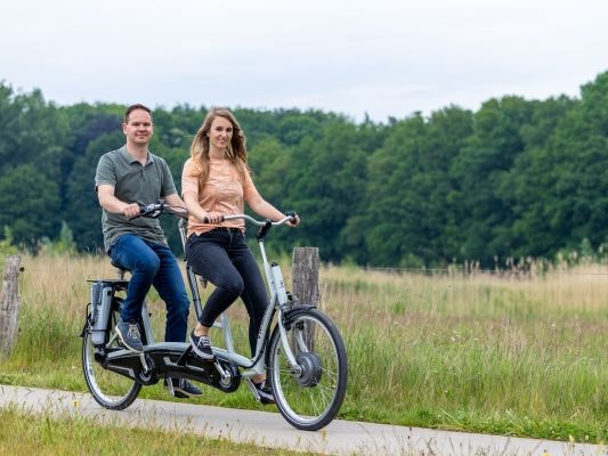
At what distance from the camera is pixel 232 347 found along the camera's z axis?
60.2 ft

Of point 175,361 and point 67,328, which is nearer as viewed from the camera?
point 175,361

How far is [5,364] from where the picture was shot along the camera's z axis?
2599 centimetres

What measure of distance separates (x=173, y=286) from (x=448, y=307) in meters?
14.7

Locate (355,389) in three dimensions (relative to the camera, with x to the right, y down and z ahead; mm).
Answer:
(363, 1141, 20358)

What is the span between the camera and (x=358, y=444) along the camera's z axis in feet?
53.0

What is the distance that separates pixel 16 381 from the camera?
2370 centimetres

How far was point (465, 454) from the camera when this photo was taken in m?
15.5

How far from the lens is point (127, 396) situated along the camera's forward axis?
783 inches

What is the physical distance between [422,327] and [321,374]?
7.32 meters

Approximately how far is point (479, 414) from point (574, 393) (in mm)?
1025

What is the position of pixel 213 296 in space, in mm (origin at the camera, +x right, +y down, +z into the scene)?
(-563, 431, 17987)

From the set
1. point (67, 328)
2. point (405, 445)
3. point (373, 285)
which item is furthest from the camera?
point (373, 285)

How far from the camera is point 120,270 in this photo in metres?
20.1

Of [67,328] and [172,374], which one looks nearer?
[172,374]

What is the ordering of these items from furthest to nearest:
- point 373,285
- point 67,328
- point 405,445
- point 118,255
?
point 373,285, point 67,328, point 118,255, point 405,445

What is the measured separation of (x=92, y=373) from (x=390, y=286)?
28.3 metres

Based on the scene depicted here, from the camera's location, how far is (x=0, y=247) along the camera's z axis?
47332mm

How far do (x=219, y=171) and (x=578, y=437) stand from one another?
9.98 ft

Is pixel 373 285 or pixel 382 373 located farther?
pixel 373 285

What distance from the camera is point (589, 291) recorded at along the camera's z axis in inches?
1696

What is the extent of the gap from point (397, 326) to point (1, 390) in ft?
12.6

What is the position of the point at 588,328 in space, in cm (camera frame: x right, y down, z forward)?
(352, 125, 3571)
